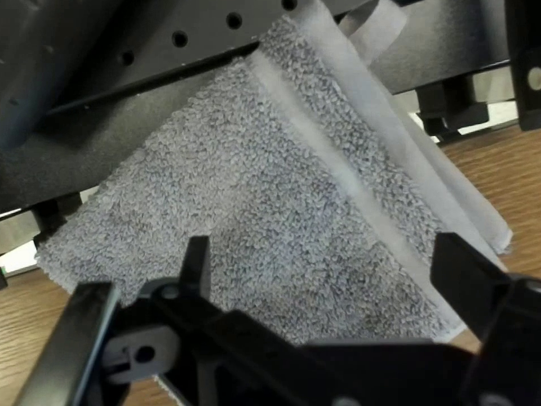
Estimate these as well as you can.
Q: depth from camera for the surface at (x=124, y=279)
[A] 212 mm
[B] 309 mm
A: A
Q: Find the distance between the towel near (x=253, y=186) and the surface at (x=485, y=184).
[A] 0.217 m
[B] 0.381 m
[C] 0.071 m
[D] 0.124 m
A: D
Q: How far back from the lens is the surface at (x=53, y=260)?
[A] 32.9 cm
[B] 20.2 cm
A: B
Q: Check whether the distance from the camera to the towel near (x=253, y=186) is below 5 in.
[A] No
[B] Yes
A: A
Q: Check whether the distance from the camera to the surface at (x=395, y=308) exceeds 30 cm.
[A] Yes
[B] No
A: B
